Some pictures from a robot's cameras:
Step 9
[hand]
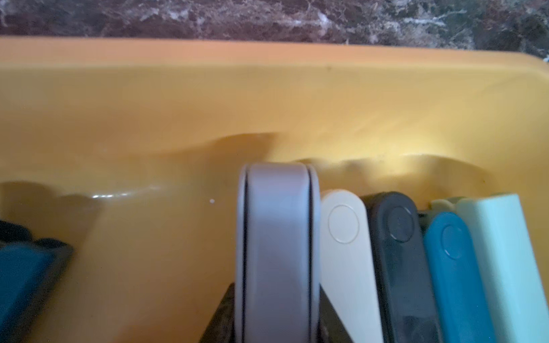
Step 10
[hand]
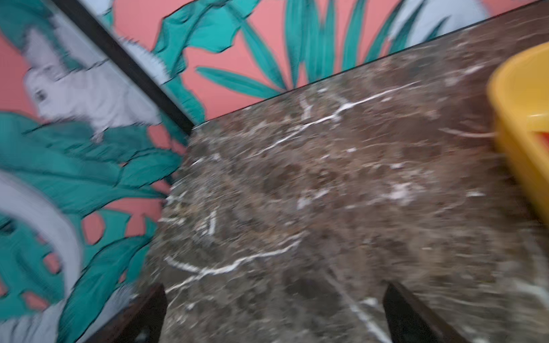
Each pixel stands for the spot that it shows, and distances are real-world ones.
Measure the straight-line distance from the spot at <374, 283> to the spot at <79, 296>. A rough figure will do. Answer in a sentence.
From the spot at <374, 283> to the spot at <79, 296> it is 409 millimetres.
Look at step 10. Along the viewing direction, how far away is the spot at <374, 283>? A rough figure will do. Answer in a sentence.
The spot at <374, 283> sits 222 millimetres from the camera.
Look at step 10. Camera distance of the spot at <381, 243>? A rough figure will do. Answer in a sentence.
Along the camera's viewing axis, the spot at <381, 243> is 237 millimetres out.
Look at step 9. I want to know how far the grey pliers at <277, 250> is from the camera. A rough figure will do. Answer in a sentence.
The depth of the grey pliers at <277, 250> is 70 millimetres.
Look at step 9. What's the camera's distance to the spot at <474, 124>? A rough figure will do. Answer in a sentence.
From the lens, the spot at <474, 124> is about 126 millimetres away.
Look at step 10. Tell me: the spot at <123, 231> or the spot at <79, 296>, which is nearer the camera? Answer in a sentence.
The nearer to the camera, of the spot at <123, 231> and the spot at <79, 296>, is the spot at <79, 296>.
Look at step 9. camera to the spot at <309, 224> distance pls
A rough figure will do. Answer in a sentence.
The spot at <309, 224> lies at roughly 74 millimetres from the camera.
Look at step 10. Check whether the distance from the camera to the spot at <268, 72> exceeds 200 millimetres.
yes
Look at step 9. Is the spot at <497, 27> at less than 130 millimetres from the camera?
no
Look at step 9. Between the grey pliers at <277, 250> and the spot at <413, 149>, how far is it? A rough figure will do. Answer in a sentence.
As the crow flies, the spot at <413, 149> to the grey pliers at <277, 250> is 122 millimetres.
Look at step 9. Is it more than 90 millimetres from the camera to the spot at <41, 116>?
no
